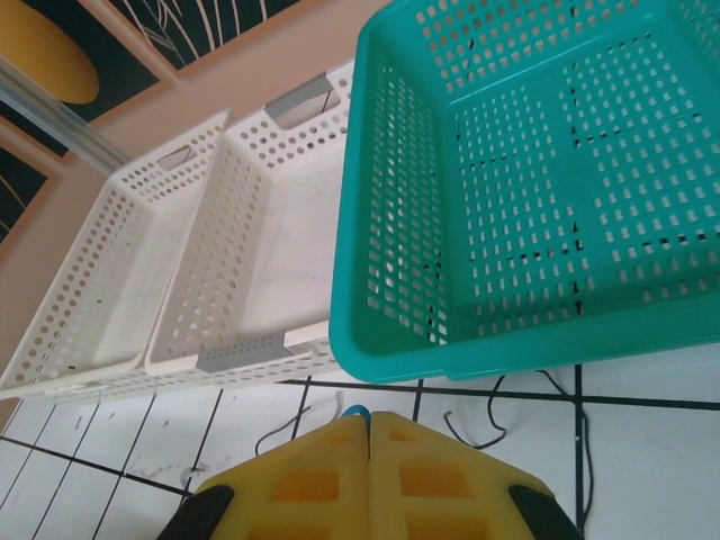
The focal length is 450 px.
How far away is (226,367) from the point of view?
0.31 metres

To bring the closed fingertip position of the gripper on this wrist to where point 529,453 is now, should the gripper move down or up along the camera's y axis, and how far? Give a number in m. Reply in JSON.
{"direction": "down", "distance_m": 0.066}

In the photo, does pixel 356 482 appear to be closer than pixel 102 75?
Yes

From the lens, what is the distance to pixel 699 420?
21.5 centimetres

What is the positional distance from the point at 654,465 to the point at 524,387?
0.07m

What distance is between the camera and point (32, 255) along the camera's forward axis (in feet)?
2.32

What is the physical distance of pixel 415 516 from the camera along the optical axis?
2.25 inches

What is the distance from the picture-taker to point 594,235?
0.950 feet

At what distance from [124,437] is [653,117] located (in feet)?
1.78

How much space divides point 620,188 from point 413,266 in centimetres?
14.9

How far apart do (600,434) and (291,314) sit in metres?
0.26

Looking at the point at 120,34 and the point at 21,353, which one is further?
the point at 120,34

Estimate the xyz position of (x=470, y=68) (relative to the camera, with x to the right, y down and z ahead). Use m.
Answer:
(0.103, -0.191, 0.409)

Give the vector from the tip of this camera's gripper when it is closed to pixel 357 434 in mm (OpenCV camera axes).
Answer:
(-3, -6, -13)

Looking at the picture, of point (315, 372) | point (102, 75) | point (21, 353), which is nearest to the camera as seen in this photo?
point (315, 372)

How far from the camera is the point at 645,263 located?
26.3cm

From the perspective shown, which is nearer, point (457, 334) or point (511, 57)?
point (457, 334)

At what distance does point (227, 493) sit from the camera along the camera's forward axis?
0.06 m

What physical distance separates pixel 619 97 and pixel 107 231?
63.0cm

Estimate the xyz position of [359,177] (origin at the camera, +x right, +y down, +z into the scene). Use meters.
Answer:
(0.000, -0.062, 0.284)

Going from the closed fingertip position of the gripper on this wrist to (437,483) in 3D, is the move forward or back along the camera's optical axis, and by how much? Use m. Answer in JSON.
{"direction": "back", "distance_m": 0.021}

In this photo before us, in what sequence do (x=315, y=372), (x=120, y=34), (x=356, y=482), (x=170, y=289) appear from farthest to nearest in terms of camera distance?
(x=120, y=34) > (x=170, y=289) > (x=315, y=372) > (x=356, y=482)

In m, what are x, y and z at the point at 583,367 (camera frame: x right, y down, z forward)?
(0.129, 0.054, 0.256)

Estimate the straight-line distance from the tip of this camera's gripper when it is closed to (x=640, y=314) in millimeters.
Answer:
116

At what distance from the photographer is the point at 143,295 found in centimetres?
57.6

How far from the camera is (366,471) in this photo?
0.07m

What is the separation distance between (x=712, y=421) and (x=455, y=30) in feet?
1.14
